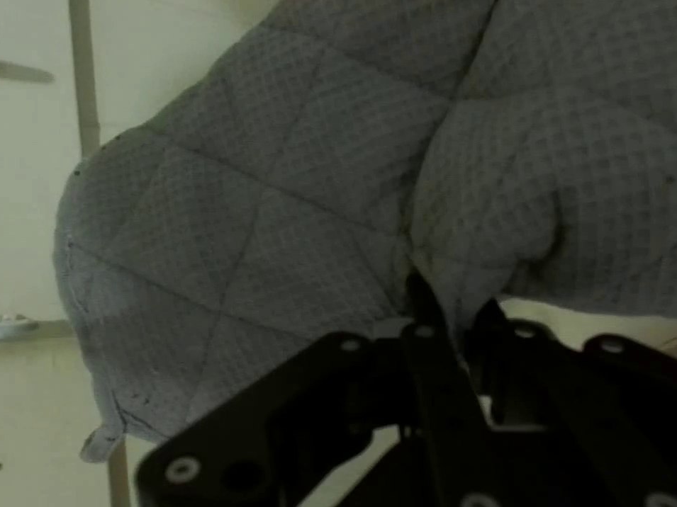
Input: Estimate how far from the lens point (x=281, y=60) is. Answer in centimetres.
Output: 15.3 cm
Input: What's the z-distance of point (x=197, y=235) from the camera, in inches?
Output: 6.7 in
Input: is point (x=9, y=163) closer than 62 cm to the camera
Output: Yes
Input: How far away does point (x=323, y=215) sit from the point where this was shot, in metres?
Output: 0.161 m
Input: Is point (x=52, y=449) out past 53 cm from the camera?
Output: No
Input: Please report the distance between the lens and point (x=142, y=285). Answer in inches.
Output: 7.0 in
